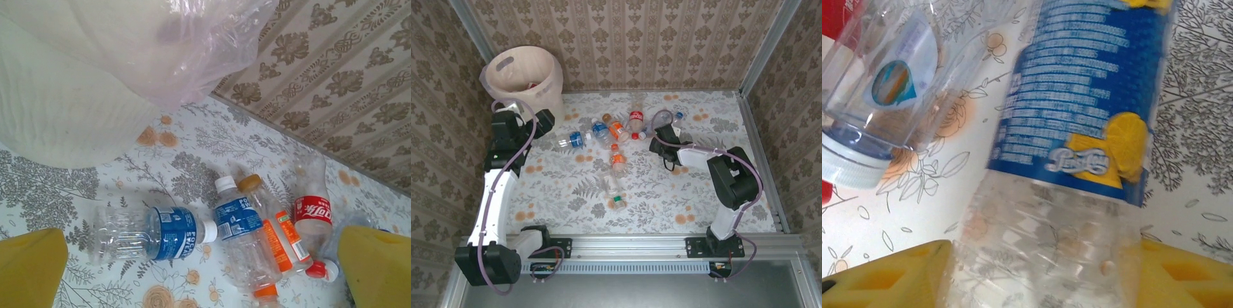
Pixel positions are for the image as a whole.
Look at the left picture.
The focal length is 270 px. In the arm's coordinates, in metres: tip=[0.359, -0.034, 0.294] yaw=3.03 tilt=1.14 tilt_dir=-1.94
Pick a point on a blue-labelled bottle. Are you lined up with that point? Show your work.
Blue-labelled bottle: at (152, 232)
Going straight down, the gripper lands at: (77, 304)
Offset right in the picture ≈ 0.065 m
Offset up in the picture ≈ 0.076 m
Picture right, in the arm's axes = (cos(yaw), sin(yaw)) = (cos(3.03), sin(3.03)) = (-0.994, 0.111)
Picture up, in the arm's axes = (-sin(yaw), cos(yaw)) = (-0.111, -0.994)
Move = offset right × picture right + offset up × picture up = 0.065 × (-0.994, 0.111) + 0.076 × (-0.111, -0.994) = (-0.073, -0.068) m
New position = tip + move = (0.359, -0.034) + (-0.073, -0.068) = (0.286, -0.102) m
Distance to move = √((-0.073)² + (-0.068)²) = 0.100 m
Lined up (within 0.02 m)? 0.100 ≥ 0.02, so no
